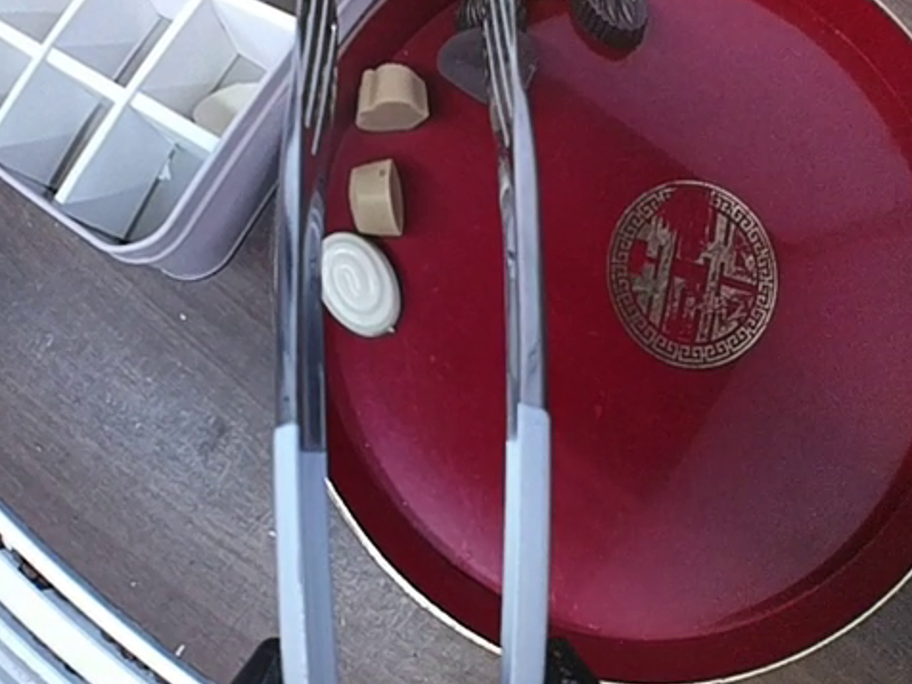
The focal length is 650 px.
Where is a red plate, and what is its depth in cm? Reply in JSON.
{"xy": [746, 501], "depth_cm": 22.0}
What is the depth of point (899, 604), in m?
0.21
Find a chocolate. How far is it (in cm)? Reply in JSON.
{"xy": [610, 8], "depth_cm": 22.0}
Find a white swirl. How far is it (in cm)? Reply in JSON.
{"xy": [359, 274], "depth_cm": 22.0}
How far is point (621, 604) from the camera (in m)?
0.22
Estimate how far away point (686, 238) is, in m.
0.23
